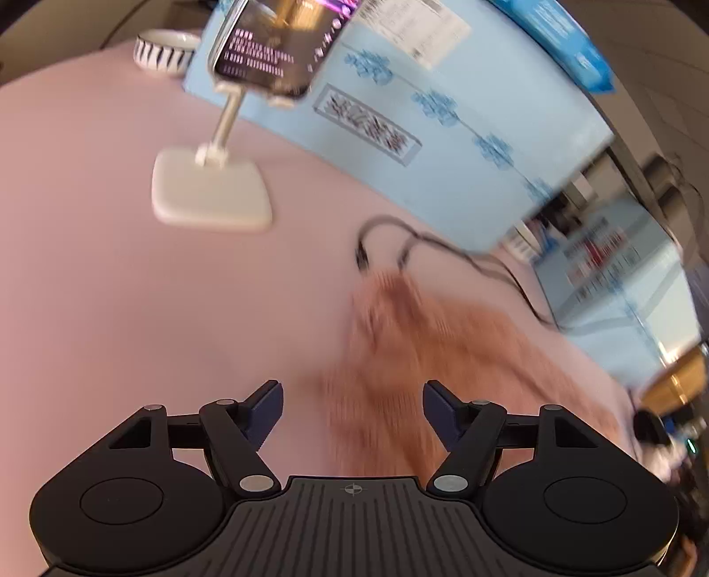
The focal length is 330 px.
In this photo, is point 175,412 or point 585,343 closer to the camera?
point 175,412

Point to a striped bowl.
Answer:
(166, 49)

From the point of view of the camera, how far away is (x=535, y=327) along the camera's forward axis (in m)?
0.45

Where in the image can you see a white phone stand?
(213, 191)

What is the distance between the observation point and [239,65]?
0.17 meters

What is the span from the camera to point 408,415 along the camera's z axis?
210mm

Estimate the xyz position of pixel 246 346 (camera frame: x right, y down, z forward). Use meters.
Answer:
(-0.064, 0.034, 0.186)

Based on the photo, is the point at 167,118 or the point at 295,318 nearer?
the point at 295,318

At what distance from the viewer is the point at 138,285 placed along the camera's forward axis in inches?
6.51

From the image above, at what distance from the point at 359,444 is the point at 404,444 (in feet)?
0.10

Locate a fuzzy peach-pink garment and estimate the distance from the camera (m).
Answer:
[408,364], 0.239 m

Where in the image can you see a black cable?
(458,251)

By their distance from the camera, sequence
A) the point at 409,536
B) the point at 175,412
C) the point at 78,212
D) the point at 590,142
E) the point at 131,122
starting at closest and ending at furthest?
1. the point at 409,536
2. the point at 175,412
3. the point at 78,212
4. the point at 131,122
5. the point at 590,142

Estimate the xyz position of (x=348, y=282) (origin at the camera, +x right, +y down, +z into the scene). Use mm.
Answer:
(-5, -5, 271)

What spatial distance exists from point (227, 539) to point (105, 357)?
13.9 centimetres

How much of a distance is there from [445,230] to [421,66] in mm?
217

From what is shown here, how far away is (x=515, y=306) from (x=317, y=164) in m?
0.34

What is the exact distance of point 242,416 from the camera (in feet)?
0.33

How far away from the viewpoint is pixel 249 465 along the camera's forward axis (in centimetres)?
6.4

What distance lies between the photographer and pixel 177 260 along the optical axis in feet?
0.63

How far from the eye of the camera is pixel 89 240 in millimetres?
159
